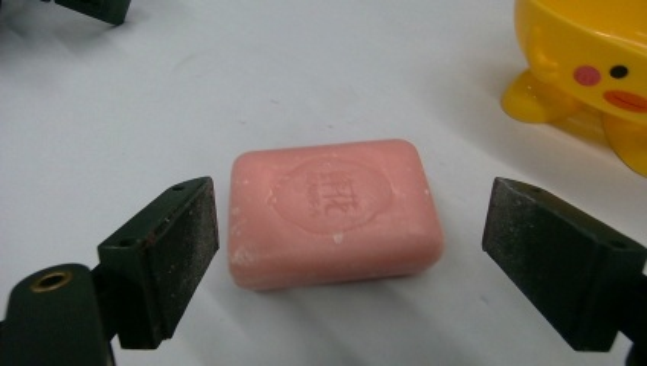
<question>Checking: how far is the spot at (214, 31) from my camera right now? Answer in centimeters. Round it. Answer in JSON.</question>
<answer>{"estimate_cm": 23}</answer>
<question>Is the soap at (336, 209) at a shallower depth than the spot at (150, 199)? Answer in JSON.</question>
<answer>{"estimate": true}</answer>
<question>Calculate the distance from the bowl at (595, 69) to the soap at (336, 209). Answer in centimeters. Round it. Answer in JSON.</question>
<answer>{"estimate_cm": 12}</answer>
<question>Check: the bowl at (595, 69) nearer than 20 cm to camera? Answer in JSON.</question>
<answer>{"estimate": true}</answer>
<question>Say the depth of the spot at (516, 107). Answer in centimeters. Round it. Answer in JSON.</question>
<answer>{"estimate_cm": 18}</answer>
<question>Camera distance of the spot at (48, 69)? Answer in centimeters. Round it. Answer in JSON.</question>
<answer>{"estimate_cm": 21}</answer>
